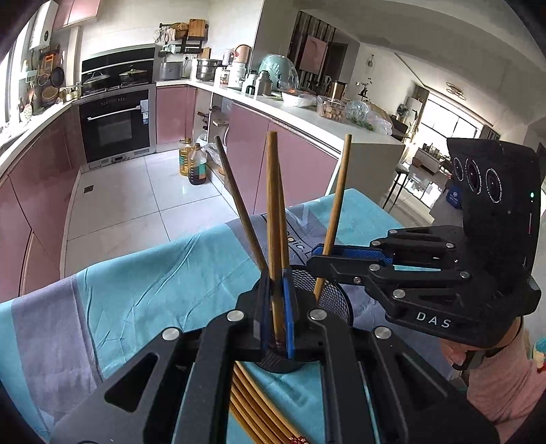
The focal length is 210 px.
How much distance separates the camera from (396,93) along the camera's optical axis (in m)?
4.259

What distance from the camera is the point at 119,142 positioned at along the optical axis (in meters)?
1.561

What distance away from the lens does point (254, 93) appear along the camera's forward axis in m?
1.081

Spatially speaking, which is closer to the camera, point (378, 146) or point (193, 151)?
point (378, 146)

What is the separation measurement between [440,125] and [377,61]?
2.760 metres

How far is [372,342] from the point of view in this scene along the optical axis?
6.3 centimetres

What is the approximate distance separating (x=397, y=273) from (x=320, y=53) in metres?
3.952

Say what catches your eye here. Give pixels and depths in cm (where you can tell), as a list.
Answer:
- black mesh holder (327, 290)
- single wooden chopstick (273, 218): 10.7 cm

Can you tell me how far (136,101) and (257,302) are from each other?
85.66 inches

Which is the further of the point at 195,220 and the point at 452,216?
the point at 452,216

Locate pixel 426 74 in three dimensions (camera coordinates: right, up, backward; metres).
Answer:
(3.800, 3.664, -3.190)

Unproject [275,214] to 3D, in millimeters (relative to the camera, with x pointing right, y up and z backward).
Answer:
(0, 3, -107)

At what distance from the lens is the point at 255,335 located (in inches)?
2.80

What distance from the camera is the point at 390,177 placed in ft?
3.243

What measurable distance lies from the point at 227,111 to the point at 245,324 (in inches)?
57.87

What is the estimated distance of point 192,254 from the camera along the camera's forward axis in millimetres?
271

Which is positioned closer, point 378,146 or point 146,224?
point 378,146

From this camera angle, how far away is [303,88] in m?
2.667
